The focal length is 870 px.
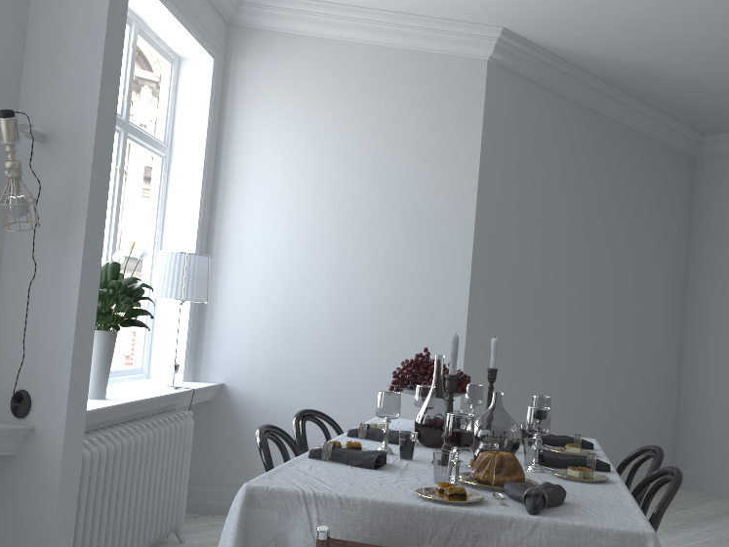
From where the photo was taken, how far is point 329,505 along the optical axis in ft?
7.25

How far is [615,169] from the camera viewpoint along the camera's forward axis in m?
7.23

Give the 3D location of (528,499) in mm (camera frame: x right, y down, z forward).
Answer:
(420, 578, 2199)

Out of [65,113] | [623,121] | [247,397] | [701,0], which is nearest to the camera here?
[65,113]

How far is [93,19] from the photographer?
3.12 m

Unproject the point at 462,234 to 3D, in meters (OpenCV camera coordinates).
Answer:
(0.66, -0.26, 5.84)

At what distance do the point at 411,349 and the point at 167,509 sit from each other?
1974 millimetres

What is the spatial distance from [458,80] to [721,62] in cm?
191

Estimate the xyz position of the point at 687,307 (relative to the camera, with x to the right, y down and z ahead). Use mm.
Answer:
(3103, 324, 8234)

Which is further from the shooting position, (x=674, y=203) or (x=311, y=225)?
(x=674, y=203)

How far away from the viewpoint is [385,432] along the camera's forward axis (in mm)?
3017

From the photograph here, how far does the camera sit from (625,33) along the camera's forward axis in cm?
571

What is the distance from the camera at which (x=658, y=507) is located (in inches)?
101

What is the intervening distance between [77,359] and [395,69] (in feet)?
11.3

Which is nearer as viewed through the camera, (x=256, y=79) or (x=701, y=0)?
(x=701, y=0)

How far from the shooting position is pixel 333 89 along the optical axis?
5.77 meters

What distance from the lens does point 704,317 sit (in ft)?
26.6

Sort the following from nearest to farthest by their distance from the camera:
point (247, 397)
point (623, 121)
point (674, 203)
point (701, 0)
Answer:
point (701, 0)
point (247, 397)
point (623, 121)
point (674, 203)

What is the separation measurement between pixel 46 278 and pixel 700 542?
4735mm

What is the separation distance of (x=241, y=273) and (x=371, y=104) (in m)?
1.42

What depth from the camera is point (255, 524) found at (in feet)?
7.41

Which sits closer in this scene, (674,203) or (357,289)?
(357,289)

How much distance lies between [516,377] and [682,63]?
8.40 feet
